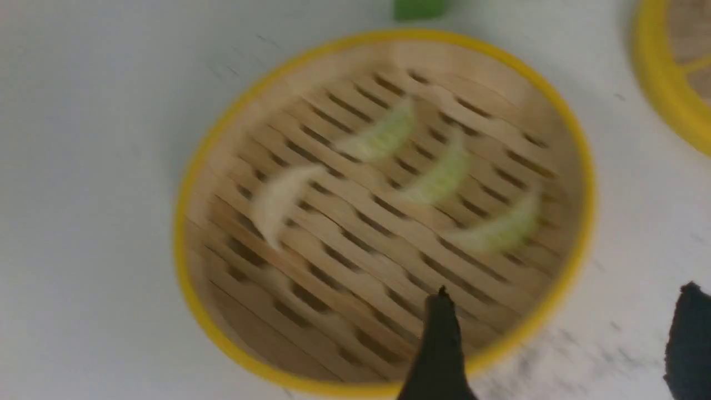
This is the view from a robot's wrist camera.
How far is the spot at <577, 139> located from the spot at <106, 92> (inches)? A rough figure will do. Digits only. 14
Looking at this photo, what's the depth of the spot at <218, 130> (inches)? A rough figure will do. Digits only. 11
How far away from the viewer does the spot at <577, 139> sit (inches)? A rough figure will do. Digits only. 10
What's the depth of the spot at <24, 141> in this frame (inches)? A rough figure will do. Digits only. 15
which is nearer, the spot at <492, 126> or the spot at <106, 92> spot at <492, 126>
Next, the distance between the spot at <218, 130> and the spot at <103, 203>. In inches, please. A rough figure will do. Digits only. 5
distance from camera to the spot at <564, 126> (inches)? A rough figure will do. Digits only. 11
